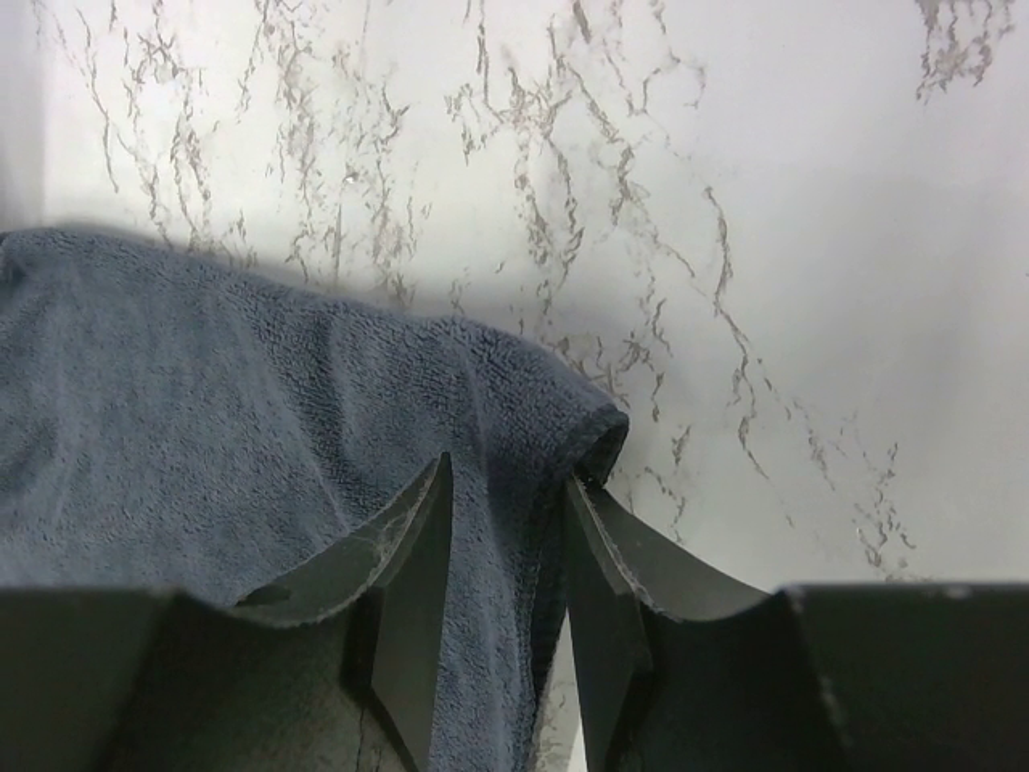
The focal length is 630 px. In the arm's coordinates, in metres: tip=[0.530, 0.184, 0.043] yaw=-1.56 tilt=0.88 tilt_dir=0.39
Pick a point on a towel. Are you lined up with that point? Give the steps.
Towel: at (209, 418)
Where the gripper would land if it went straight down: (503, 475)
Gap right in the picture ~ -0.119 m
Gap up in the picture ~ 0.007 m
Picture right, in the arm's axes = (cos(yaw), sin(yaw)) = (cos(-1.56), sin(-1.56)) = (0.011, -1.000)
Picture up, in the arm's axes = (-sin(yaw), cos(yaw)) = (1.000, 0.011)
Move = gap right * picture right + gap up * picture up = -0.119 * (0.011, -1.000) + 0.007 * (1.000, 0.011) = (0.006, 0.119) m
Target = tip + move = (0.530, 0.184) + (0.006, 0.119) = (0.536, 0.303) m
Distance to move = sqrt(0.006**2 + 0.119**2) = 0.119 m
Lined up (within 0.02 m)? 0.119 >= 0.02, so no
